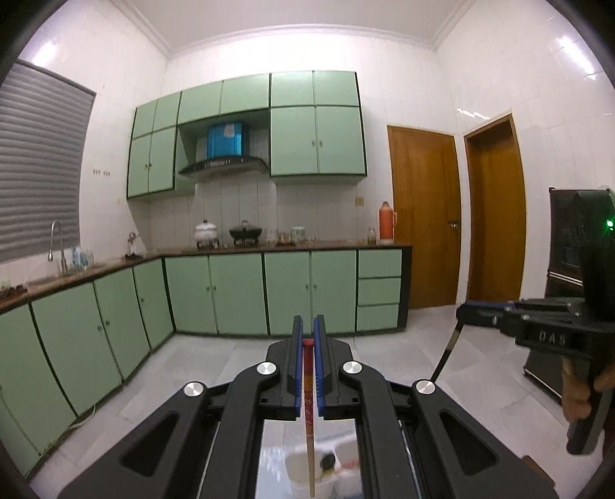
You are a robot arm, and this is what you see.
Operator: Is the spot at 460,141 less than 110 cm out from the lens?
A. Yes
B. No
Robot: B
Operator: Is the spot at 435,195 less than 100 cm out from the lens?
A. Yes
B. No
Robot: B
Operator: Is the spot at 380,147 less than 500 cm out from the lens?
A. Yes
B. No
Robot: A
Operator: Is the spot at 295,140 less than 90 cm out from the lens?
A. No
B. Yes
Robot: A
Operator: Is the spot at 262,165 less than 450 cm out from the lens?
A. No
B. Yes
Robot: B
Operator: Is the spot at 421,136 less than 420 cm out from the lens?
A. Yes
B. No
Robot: A
